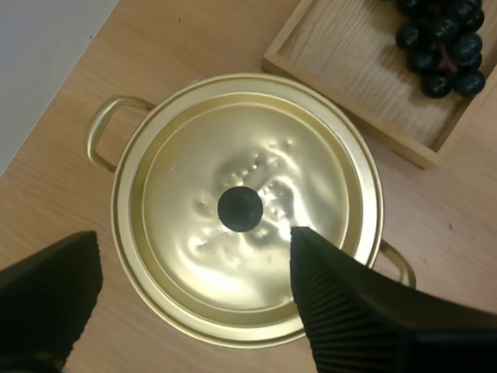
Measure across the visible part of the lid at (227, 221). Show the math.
Physical size ≈ 17.0 cm
Edge pixels: (148, 303), (338, 110)
Apparent size = √((338 − 148)² + (303 − 110)²) = 271 px
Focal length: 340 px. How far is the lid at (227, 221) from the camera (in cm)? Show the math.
Distance = focal length × physical size / apparent size = 340 × 17.0 / 271 = 21.3 cm
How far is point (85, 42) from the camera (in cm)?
30.0
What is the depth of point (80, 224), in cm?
29.1
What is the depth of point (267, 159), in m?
0.211
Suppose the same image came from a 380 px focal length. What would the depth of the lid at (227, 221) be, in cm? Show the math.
Distance = focal length × physical size / apparent size = 380 × 17.0 / 271 = 23.8 cm
